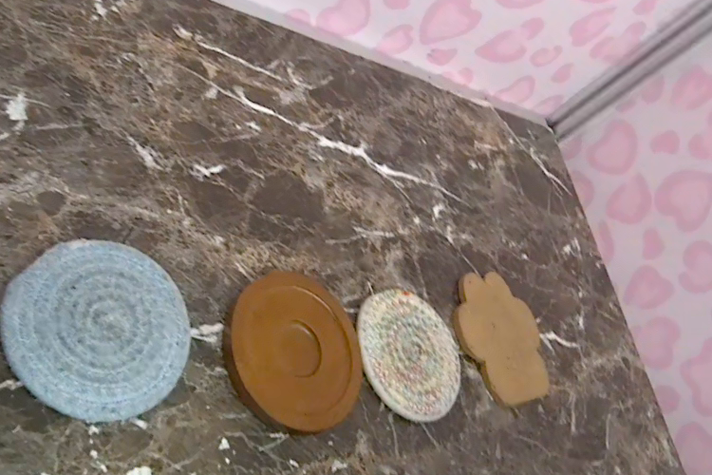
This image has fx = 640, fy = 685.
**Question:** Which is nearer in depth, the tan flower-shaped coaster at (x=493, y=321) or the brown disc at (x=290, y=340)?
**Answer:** the brown disc

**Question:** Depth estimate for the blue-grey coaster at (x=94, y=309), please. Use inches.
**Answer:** 14.7 inches

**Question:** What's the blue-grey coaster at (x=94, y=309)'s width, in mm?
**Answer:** 105 millimeters

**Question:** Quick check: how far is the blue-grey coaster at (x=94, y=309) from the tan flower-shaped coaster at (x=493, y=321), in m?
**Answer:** 0.368 meters

